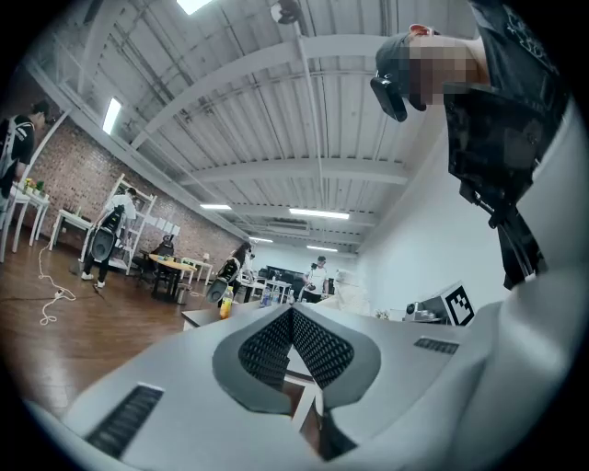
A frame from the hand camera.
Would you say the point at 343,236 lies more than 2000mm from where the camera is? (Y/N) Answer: Y.
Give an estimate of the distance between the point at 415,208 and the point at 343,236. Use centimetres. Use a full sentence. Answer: A string stretched from the point at 415,208 to the point at 343,236 would measure 340.8cm.
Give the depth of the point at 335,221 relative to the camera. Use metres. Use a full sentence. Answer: The range from the camera to the point at 335,221 is 4.211m.
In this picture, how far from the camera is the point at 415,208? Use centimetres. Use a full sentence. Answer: Seen from the camera, the point at 415,208 lies at a depth of 187.6cm.
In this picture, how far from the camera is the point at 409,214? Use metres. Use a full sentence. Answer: Seen from the camera, the point at 409,214 lies at a depth of 2.044m.
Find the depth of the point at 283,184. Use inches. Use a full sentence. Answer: In this image, the depth of the point at 283,184 is roughly 125.2in.
